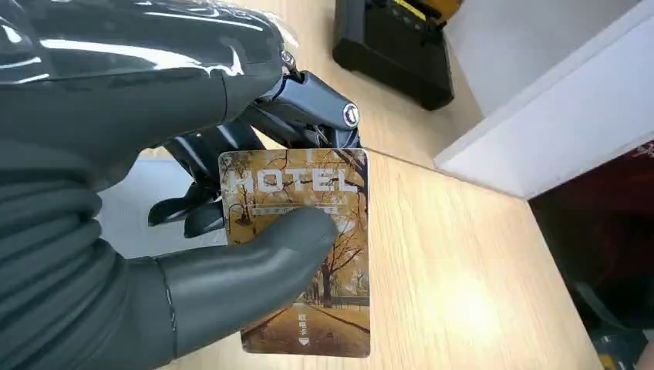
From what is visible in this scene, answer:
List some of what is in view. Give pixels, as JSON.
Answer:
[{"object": "card", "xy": [333, 309]}, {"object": "sensor", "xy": [395, 45]}]

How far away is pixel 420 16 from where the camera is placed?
0.43m

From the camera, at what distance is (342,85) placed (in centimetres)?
35.0

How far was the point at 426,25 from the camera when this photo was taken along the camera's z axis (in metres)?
0.44

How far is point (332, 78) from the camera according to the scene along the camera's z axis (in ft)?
1.13

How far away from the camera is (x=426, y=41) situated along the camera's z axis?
1.432 feet
